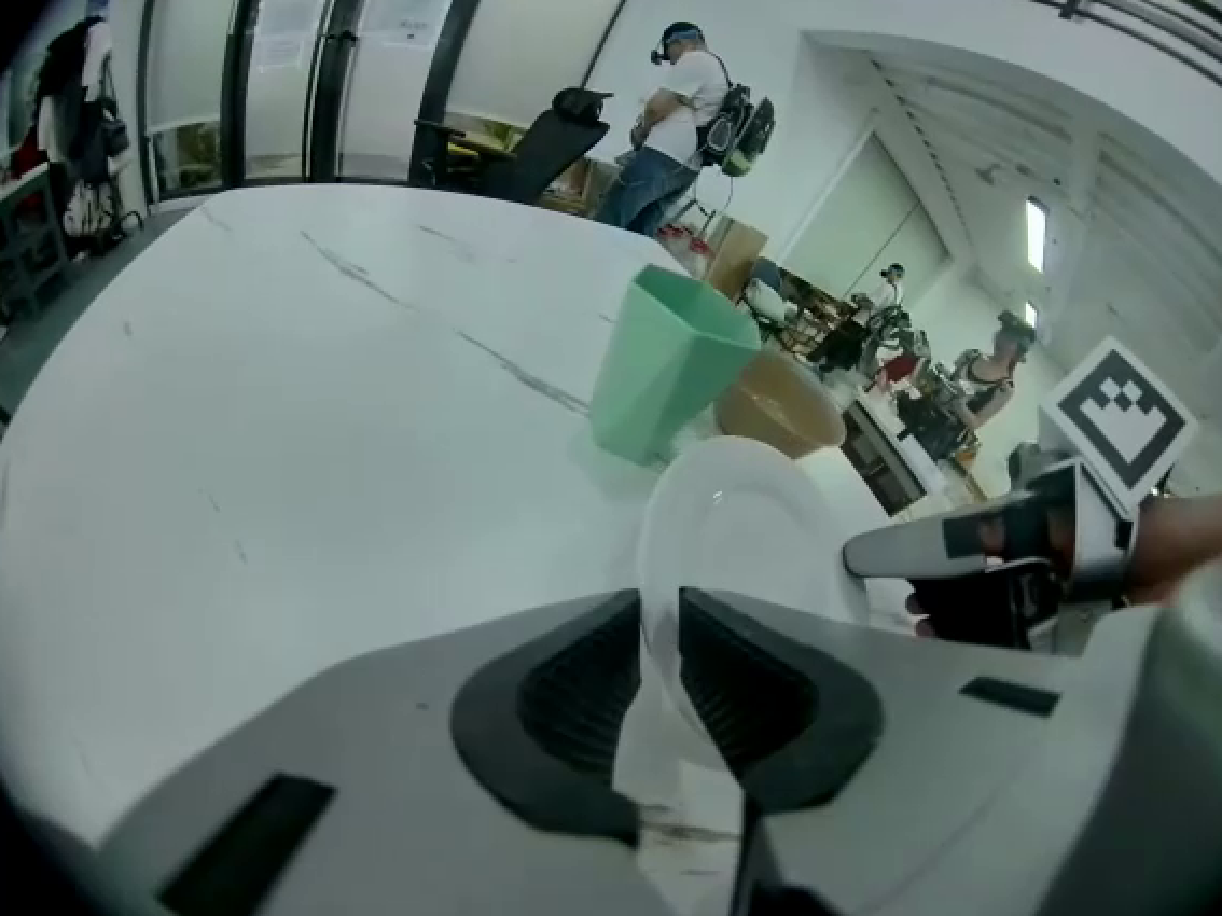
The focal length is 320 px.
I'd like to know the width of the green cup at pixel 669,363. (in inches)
The physical width of the green cup at pixel 669,363 comes out to 2.3 inches.
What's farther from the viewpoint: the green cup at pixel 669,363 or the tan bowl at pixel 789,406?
For the green cup at pixel 669,363 versus the tan bowl at pixel 789,406, the deeper object is the tan bowl.
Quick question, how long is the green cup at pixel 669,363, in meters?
The maximum extent of the green cup at pixel 669,363 is roughly 0.106 meters.
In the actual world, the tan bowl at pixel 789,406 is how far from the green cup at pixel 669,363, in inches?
The distance separating the tan bowl at pixel 789,406 and the green cup at pixel 669,363 is roughly 7.4 inches.
